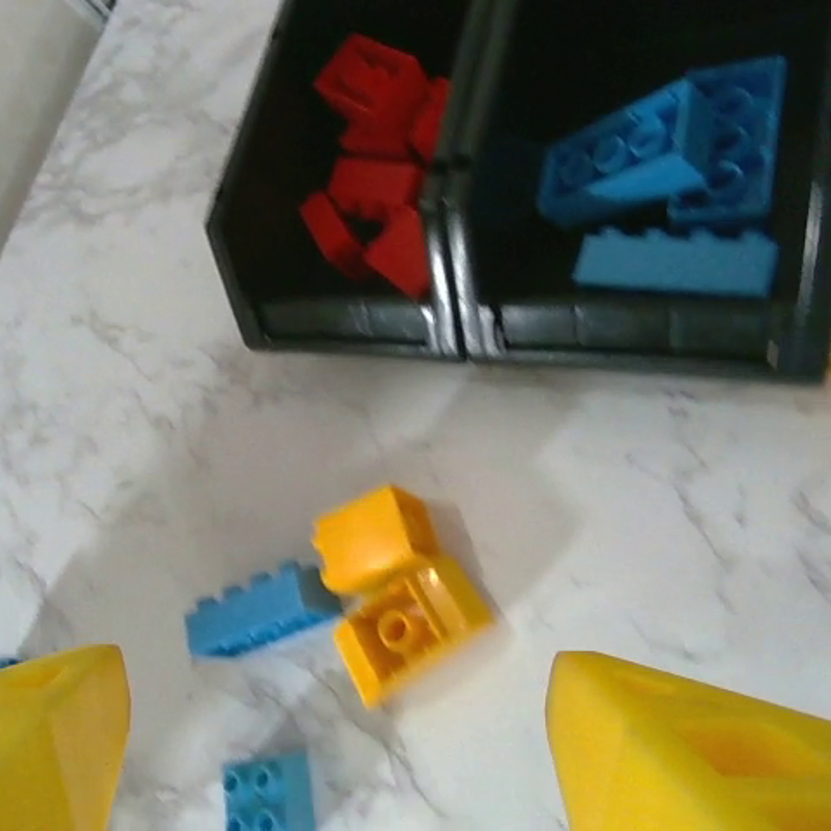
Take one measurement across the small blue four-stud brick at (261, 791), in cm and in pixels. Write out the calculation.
Actual span ≈ 3.5 cm
Opposite edges: (223, 794), (310, 789)
Apparent span = √((310 − 223)² + (794 − 789)²) = 87 px
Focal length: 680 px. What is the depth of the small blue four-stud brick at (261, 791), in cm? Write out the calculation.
Distance = focal length × actual span ÷ apparent span = 680 × 3.5 ÷ 87 = 27.4 cm
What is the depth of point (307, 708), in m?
0.296
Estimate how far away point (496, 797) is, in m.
0.246
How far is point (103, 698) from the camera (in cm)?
8.5
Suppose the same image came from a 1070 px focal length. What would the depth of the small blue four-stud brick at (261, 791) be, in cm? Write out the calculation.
Distance = focal length × actual span ÷ apparent span = 1070 × 3.5 ÷ 87 = 43.0 cm
